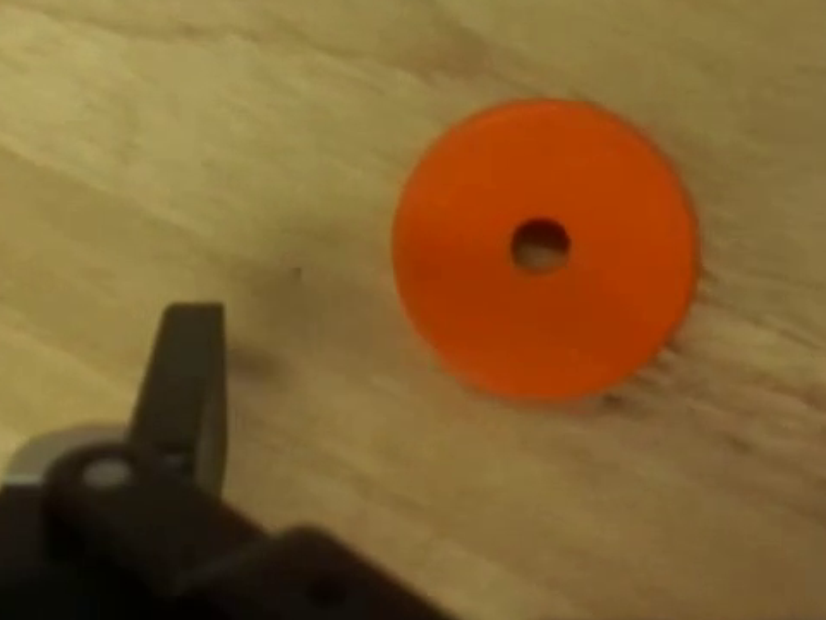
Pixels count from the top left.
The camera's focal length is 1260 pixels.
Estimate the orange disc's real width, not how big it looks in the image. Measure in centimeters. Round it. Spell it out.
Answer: four centimetres
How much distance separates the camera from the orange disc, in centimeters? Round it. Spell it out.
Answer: fifteen centimetres
